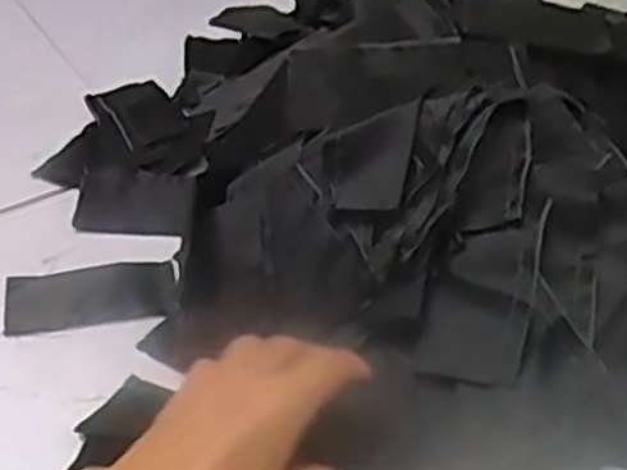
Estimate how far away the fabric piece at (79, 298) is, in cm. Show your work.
Endpoints: (4, 308), (177, 285)
True size ≈ 11.9 cm
Apparent size = √((177 − 4)² + (308 − 285)²) = 175 px
Focal length ≈ 840 px
Depth = focal length × true size ÷ apparent size = 840 × 11.9 ÷ 175 = 57.1 cm
